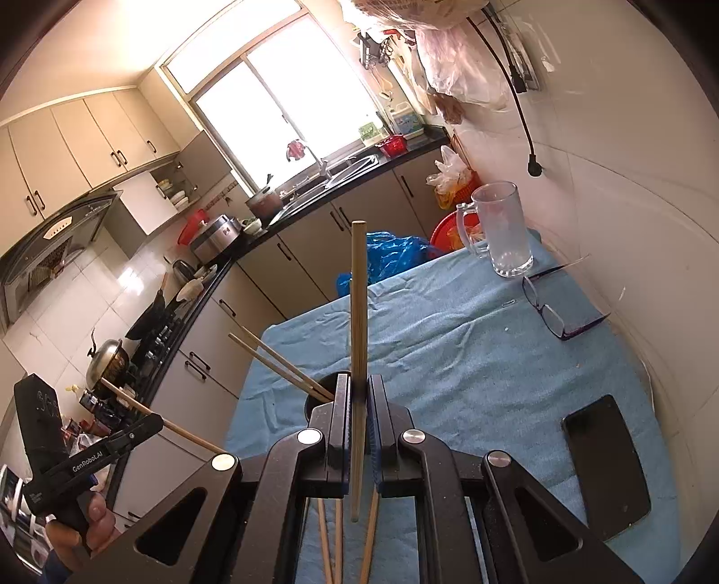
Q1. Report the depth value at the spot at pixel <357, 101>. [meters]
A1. 1.47

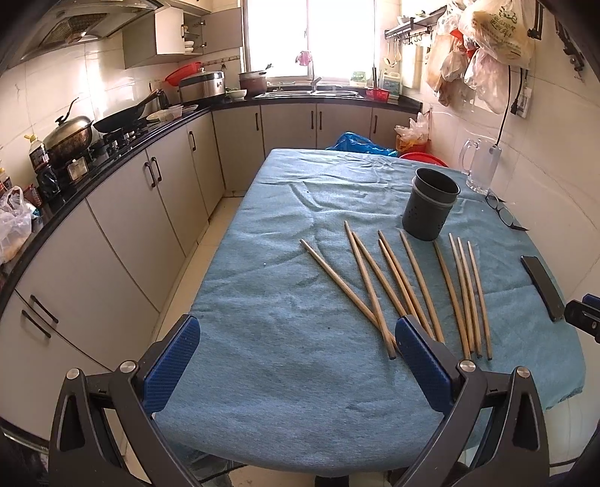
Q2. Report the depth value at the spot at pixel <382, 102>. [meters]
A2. 1.20

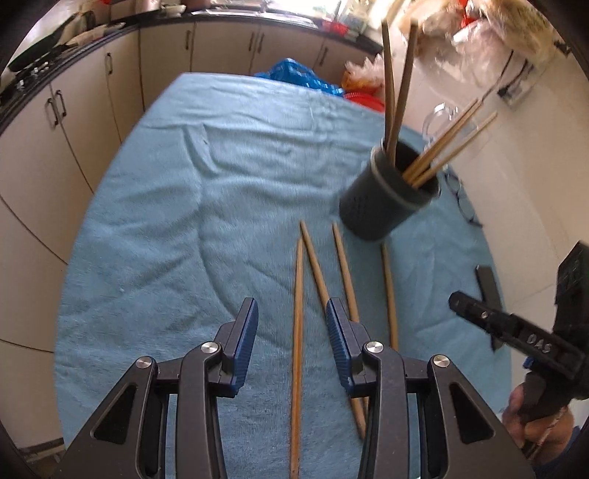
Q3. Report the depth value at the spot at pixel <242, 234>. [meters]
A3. 0.22

